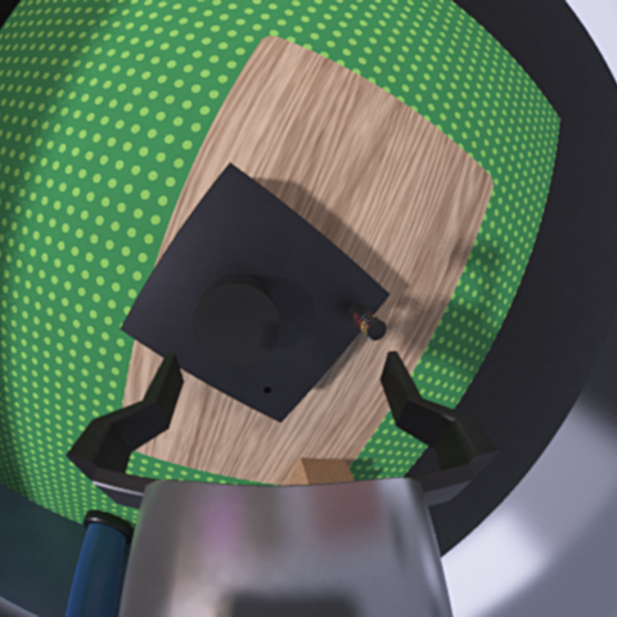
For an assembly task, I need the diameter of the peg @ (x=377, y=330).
approx. 14 millimetres

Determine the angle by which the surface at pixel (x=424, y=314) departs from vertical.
approx. 90 deg

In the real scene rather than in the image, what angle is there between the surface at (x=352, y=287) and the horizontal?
approx. 0 deg

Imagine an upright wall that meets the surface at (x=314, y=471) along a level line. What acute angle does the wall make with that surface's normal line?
approx. 90 deg

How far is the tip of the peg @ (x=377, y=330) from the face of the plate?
approx. 36 millimetres

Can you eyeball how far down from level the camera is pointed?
approx. 67 deg

